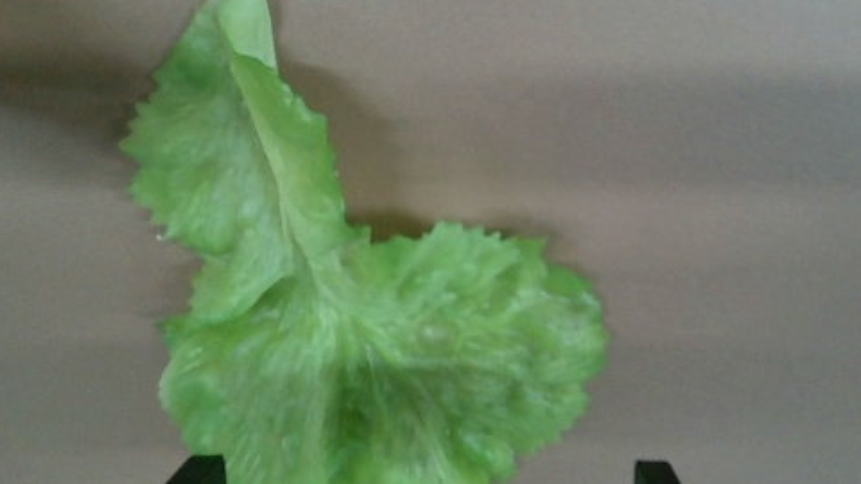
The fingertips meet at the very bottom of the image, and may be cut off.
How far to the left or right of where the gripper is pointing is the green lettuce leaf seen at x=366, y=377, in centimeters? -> The sideways correction needed to align the end effector with the green lettuce leaf seen at x=366, y=377 is 2.2 cm left.
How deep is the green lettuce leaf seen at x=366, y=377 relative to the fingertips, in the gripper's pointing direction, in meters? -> Ignoring sideways offset, the green lettuce leaf seen at x=366, y=377 is ahead of the fingertips along the tool axis by 0.037 m.
